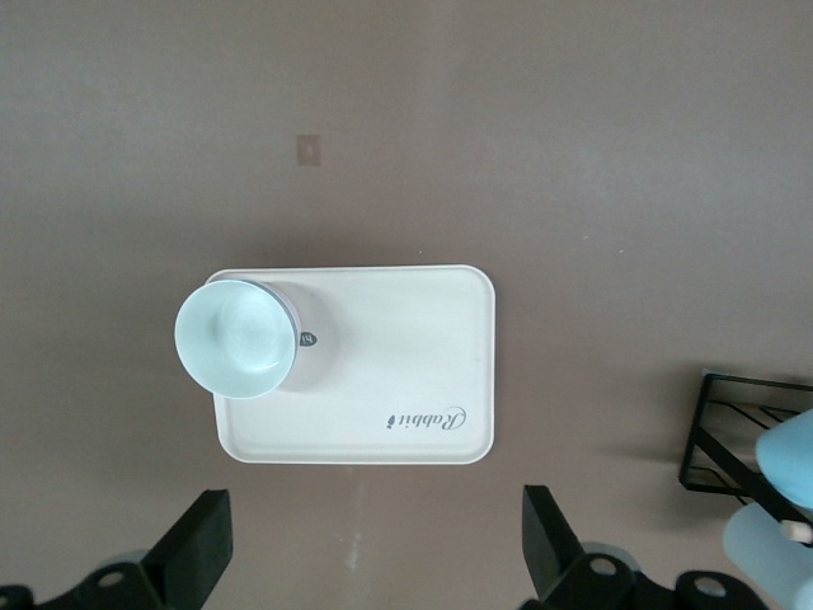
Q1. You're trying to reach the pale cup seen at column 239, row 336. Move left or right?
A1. left

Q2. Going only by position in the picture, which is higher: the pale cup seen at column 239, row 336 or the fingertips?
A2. the pale cup seen at column 239, row 336

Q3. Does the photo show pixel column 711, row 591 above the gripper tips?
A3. nope

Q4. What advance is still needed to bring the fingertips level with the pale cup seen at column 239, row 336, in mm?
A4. 353 millimetres

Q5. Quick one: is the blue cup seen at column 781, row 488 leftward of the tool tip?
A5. nope

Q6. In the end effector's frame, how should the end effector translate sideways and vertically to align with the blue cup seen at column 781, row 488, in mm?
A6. 313 millimetres to the right and 103 millimetres down

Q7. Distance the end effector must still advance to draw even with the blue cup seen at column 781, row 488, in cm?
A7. 22.7 centimetres

